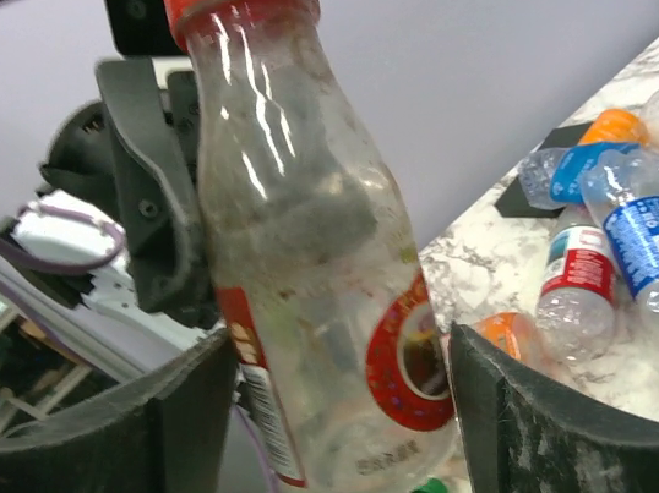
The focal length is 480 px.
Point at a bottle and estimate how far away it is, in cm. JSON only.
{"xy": [319, 281], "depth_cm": 12.0}
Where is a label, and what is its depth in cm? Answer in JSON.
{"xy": [654, 245], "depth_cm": 36.4}
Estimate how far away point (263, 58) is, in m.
0.12
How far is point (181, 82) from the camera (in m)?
0.20
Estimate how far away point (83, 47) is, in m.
0.60
